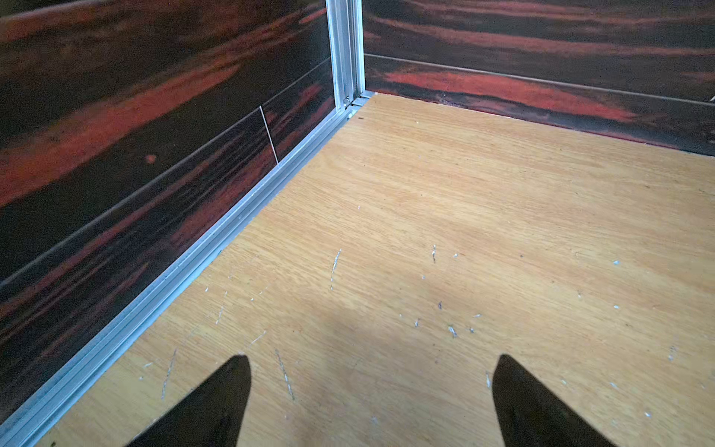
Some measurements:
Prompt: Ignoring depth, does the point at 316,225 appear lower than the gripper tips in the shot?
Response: no

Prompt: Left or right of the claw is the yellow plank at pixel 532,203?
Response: right

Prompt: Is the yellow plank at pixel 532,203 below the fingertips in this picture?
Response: no

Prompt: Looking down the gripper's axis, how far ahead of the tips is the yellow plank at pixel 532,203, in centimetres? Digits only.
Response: 17.0

